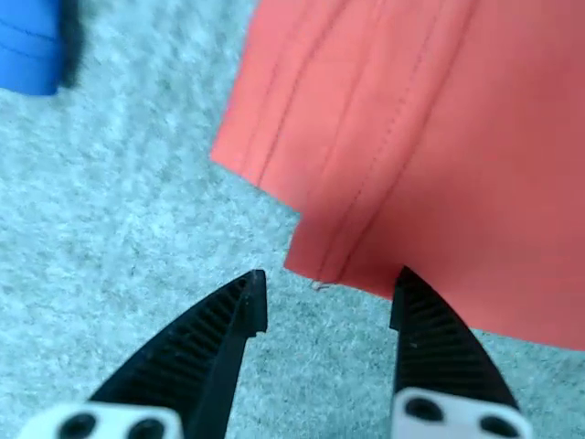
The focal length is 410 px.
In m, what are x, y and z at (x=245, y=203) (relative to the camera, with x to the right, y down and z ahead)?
(-0.013, -0.004, 0.145)

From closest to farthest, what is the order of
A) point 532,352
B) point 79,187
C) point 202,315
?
point 202,315 → point 79,187 → point 532,352

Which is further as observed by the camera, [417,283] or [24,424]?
[24,424]

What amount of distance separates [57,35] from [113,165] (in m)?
0.042

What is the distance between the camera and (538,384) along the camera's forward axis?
18.2cm

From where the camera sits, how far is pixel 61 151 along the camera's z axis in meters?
0.138

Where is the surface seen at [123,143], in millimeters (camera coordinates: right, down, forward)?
(-51, -23, 136)

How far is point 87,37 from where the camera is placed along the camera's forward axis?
0.122 metres

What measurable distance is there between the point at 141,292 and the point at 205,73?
0.087 meters

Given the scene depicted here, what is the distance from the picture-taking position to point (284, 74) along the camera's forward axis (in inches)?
4.51

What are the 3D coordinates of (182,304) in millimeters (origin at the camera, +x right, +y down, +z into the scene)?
(-39, 35, 164)

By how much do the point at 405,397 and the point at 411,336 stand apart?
0.023 metres

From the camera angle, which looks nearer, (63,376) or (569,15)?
(569,15)

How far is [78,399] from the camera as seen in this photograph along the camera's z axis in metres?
0.189

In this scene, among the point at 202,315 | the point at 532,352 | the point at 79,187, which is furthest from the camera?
the point at 532,352

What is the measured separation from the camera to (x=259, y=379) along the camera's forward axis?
7.11 inches

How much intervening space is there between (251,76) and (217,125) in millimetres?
22

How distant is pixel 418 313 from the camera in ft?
0.350

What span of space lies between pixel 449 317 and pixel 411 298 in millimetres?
12

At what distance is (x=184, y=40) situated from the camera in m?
0.122

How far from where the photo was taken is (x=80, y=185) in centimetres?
14.3

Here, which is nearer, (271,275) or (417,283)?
(417,283)

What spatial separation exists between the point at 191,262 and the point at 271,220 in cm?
3.5
